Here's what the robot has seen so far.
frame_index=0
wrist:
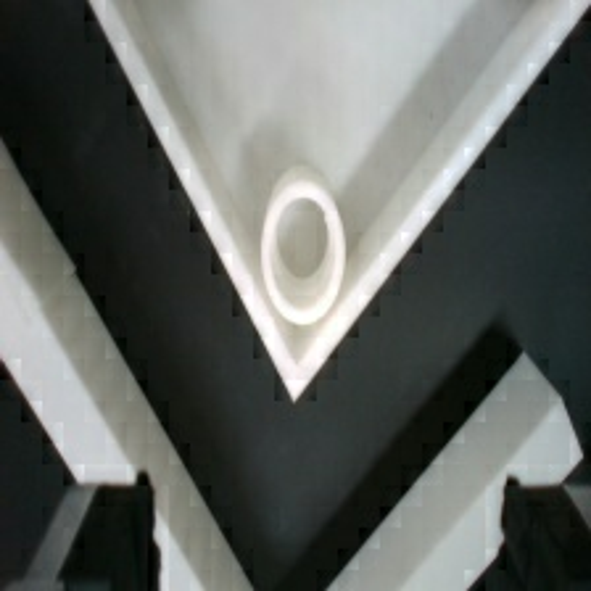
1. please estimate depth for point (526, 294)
Close to 0.197 metres.
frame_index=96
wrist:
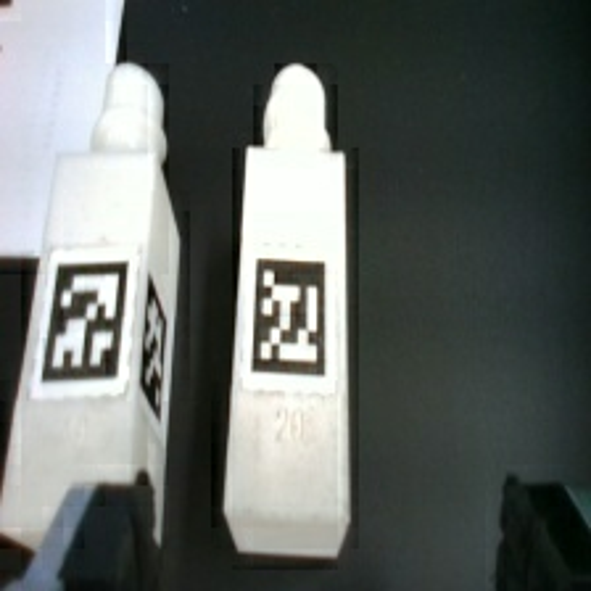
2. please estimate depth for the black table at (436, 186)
The depth is 0.164 metres.
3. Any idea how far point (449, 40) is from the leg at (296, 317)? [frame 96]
Around 0.119 metres.
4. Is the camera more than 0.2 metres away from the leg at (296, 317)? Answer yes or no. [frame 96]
No.
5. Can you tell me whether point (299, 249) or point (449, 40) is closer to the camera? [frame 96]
Point (299, 249) is nearer the lens.
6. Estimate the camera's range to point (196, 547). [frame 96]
Around 0.126 metres.
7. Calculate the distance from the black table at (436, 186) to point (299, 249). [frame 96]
Approximately 0.073 metres.
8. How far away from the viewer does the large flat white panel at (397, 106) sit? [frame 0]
Maybe 0.178 metres.
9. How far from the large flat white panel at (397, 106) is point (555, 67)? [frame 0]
Around 0.070 metres, point to point.
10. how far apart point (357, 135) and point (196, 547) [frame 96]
My estimate is 0.105 metres.
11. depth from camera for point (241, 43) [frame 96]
0.180 metres, roughly.
